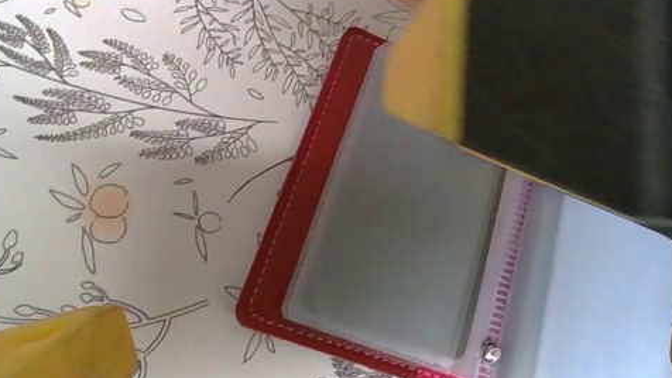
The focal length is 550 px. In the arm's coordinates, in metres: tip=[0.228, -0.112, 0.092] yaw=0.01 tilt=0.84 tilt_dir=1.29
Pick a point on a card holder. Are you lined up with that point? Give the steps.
Card holder: at (360, 254)
Spot straight below the gripper: (322, 325)
Gap right in the picture: about 0.011 m
Gap up in the picture: about 0.021 m
Picture right, in the arm's axes = (cos(yaw), sin(yaw)) = (cos(0.01), sin(0.01)) = (1.000, 0.010)
Picture up, in the arm's axes = (-sin(yaw), cos(yaw)) = (-0.010, 1.000)
Move = gap right * picture right + gap up * picture up = 0.011 * (1.000, 0.010) + 0.021 * (-0.010, 1.000) = (0.011, 0.021) m
New position = tip + move = (0.228, -0.112) + (0.011, 0.021) = (0.239, -0.091) m
Length of the move = sqrt(0.011^2 + 0.021^2) = 0.024 m
Lined up (within 0.02 m)? 0.024 >= 0.02, so no
